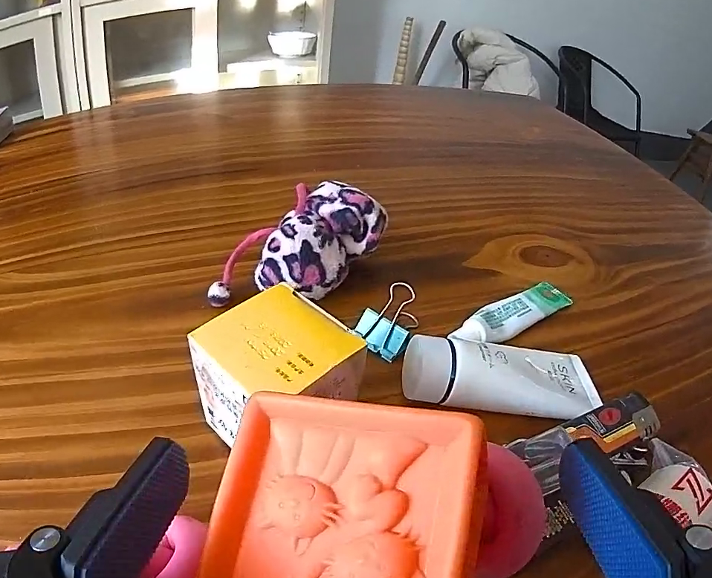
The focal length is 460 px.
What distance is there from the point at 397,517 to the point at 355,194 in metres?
0.199

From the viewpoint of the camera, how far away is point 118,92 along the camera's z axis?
4.171ft

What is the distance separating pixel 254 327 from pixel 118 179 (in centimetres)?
28.4

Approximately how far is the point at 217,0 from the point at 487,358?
4.757 ft

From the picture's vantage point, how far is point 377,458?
0.086 m

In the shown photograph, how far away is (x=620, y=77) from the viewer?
206.8 centimetres

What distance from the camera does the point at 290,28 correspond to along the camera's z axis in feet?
4.928

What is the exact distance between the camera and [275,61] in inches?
57.63

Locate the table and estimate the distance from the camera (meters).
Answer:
(69,262), 0.257 meters

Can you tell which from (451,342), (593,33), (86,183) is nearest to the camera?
(451,342)

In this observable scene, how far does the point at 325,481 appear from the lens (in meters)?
0.088

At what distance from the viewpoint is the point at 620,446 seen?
0.490 feet

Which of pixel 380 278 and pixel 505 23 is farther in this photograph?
pixel 505 23

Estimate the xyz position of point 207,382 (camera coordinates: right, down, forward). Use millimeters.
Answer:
(-52, 32, 151)

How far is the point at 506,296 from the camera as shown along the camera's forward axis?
0.864ft

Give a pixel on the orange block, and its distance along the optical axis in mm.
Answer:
[340,533], 80 mm

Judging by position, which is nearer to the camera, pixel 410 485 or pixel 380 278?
pixel 410 485

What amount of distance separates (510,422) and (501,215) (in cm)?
19.8

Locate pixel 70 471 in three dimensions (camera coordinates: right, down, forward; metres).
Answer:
(-0.119, 0.073, 0.151)
